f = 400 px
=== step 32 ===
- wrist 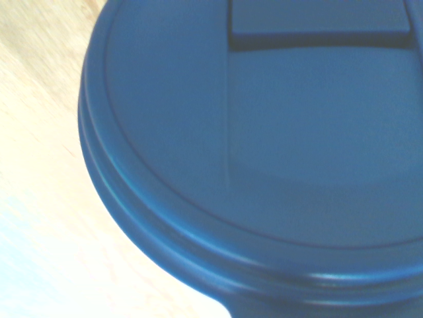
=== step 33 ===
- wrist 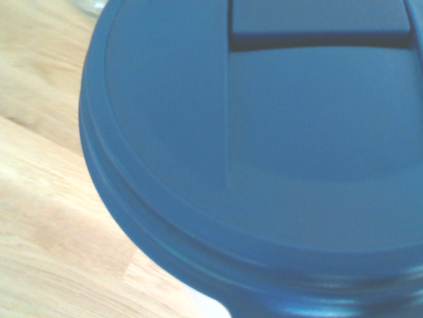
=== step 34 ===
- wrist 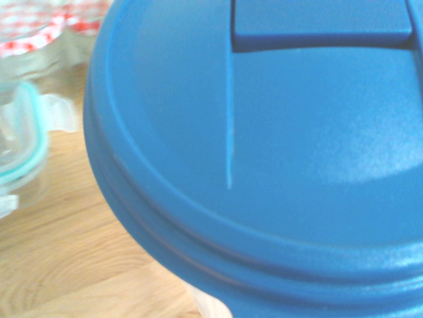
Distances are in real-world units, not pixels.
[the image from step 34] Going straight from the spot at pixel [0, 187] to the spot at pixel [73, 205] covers 8.1 cm.
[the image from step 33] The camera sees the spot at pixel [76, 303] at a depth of 42.6 cm.
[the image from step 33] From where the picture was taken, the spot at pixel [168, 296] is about 43.5 cm away.
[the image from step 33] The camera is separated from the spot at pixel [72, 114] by 42.2 cm.
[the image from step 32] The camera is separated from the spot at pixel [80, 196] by 37.3 cm.
